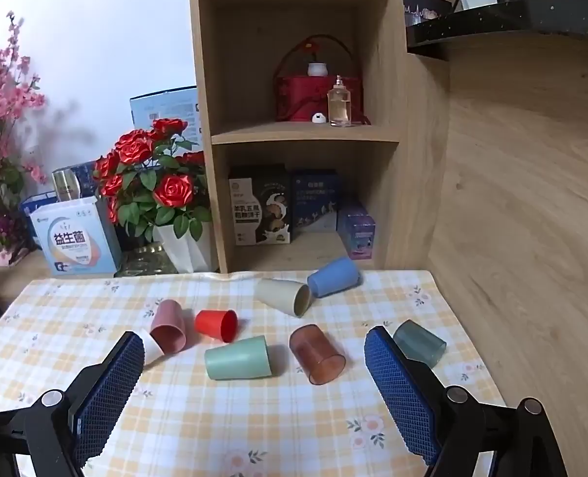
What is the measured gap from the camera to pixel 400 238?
2.406ft

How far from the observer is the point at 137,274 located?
0.79 meters

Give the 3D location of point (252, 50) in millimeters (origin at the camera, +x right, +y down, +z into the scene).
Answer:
(-107, -578, 791)

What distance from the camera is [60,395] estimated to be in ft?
0.19

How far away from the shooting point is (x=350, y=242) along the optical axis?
860mm

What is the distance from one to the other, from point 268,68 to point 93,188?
25.87 inches

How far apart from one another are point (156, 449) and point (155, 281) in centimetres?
46.8

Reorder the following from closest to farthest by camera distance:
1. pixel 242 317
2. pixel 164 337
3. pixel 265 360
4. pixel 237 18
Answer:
pixel 265 360 < pixel 164 337 < pixel 242 317 < pixel 237 18

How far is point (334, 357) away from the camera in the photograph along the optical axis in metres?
0.45

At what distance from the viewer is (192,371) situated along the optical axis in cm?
48.0

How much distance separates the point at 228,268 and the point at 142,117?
54.0 centimetres

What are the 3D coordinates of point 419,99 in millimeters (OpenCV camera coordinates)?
(284, -304, 575)

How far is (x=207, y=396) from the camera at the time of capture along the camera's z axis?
1.430ft

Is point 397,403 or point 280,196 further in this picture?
point 280,196

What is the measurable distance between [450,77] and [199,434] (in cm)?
84.8

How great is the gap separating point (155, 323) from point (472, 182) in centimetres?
69.4

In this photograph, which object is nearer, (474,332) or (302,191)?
(474,332)

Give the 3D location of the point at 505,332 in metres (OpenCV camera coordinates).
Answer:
(0.400, 0.163, 0.439)

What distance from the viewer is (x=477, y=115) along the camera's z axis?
487 millimetres

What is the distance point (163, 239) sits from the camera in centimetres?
68.8

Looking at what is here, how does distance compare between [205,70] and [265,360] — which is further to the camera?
[205,70]

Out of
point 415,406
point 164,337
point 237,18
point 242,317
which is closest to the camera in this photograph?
point 415,406

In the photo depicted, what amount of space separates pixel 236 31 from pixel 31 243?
1.14m
